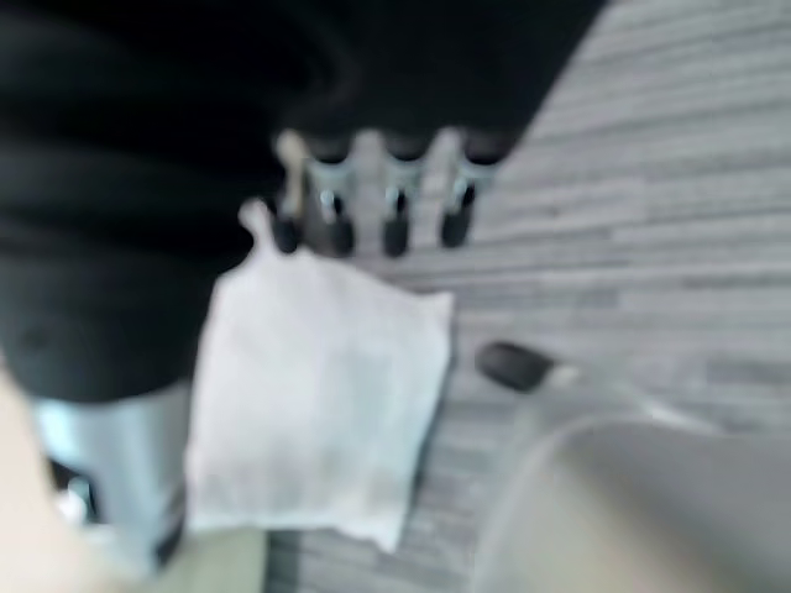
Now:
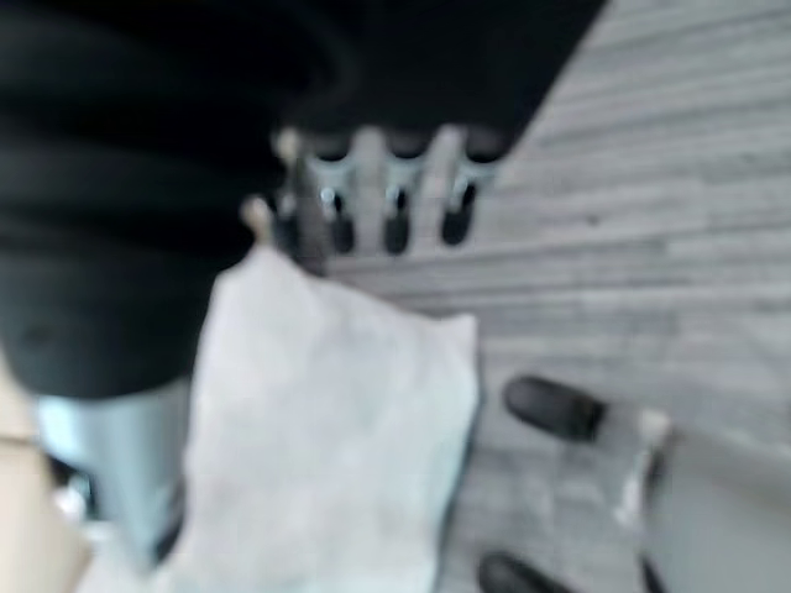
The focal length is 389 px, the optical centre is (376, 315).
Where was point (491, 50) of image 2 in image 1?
on the gripper
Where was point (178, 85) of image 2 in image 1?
on the gripper
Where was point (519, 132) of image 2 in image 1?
on the gripper
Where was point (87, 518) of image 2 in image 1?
on the gripper
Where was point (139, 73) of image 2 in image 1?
on the gripper
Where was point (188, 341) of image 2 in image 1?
on the gripper
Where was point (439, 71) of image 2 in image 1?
on the gripper
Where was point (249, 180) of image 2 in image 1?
on the gripper
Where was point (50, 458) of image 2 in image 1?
on the gripper
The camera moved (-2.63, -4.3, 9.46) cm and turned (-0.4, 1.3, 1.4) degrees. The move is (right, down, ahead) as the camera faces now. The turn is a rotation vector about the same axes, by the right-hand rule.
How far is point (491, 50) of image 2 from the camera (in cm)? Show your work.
Match in image 1: it moves with the camera, so can't triangulate
Depth ≈ 6.2 cm
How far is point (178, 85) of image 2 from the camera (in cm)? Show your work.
Match in image 1: it moves with the camera, so can't triangulate
Depth ≈ 5.1 cm
